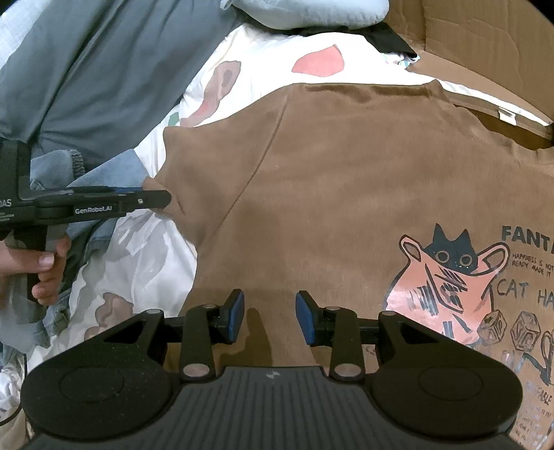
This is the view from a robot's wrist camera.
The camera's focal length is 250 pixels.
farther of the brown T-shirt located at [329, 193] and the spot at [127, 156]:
The spot at [127, 156]
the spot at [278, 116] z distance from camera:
11 inches
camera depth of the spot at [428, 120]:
9 inches
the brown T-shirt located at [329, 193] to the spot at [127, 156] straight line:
11 inches
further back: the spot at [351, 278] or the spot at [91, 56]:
The spot at [91, 56]
